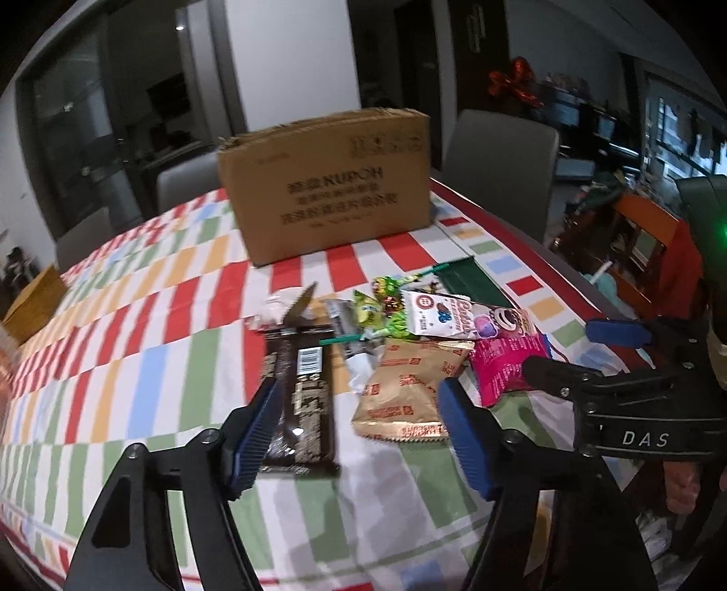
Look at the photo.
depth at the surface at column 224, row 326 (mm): 260
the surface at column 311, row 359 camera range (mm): 203
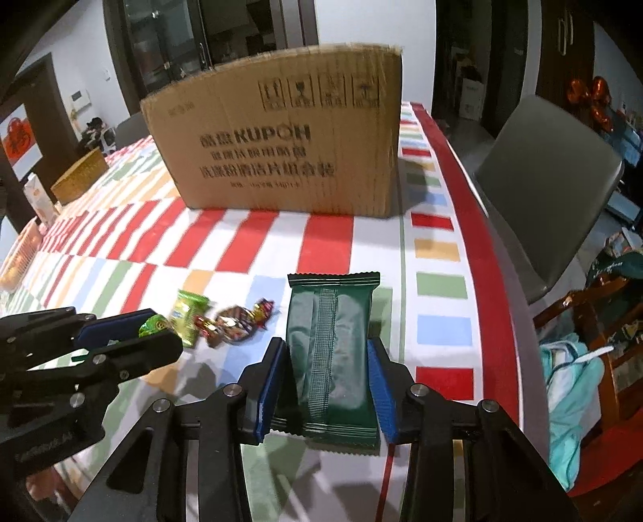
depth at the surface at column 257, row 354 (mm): 155
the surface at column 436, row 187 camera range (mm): 247
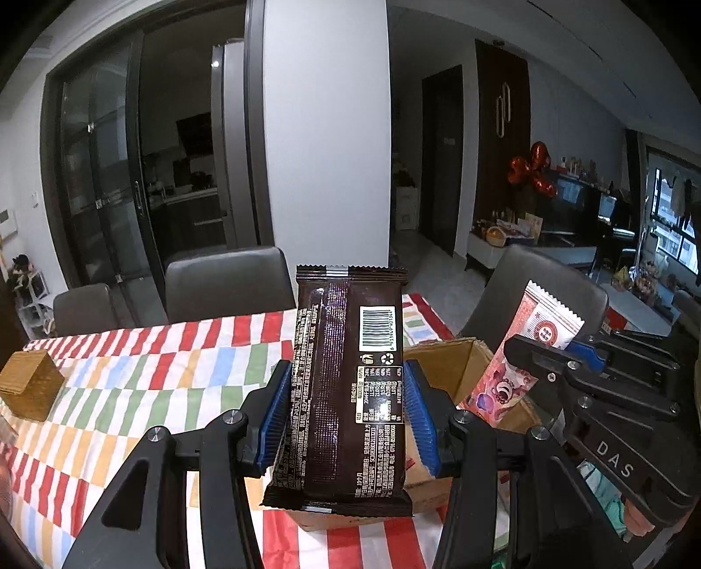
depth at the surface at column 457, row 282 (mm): 2246
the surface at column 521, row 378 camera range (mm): 129
